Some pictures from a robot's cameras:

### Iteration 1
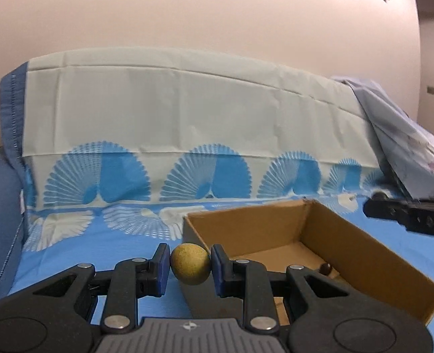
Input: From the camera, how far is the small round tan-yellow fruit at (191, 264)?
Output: 128 mm
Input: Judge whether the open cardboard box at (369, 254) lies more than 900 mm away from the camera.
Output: no
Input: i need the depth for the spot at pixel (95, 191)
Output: 561 mm
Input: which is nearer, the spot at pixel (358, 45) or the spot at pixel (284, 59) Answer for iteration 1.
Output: the spot at pixel (284, 59)

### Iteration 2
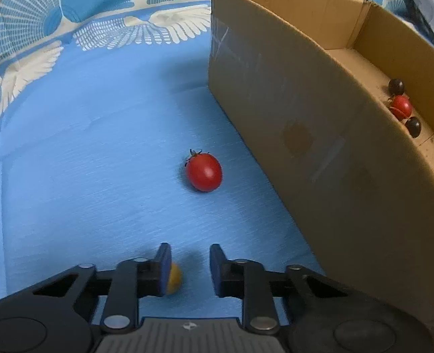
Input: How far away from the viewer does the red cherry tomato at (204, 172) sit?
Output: 210 mm
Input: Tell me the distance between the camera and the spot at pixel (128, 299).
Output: 68 mm

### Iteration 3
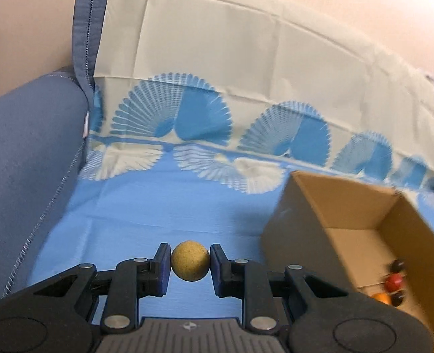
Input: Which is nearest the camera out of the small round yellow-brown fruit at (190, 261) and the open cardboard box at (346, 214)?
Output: the small round yellow-brown fruit
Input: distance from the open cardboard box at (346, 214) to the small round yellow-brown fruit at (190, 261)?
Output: 388 mm
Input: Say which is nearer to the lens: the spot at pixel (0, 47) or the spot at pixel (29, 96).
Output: the spot at pixel (29, 96)
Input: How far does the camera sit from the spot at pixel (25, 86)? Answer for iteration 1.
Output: 452 mm
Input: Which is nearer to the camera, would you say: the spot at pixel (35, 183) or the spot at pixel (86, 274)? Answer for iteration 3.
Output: the spot at pixel (86, 274)
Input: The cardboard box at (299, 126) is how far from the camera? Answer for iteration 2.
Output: 165 mm
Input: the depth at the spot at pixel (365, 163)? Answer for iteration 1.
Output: 970 mm
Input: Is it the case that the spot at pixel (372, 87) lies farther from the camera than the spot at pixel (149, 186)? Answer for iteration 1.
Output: yes
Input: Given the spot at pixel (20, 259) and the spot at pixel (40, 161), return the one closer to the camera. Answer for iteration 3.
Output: the spot at pixel (20, 259)
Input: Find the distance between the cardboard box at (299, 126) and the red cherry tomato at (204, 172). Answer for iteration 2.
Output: 88 mm
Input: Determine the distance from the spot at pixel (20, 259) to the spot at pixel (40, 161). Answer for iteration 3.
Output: 138 mm
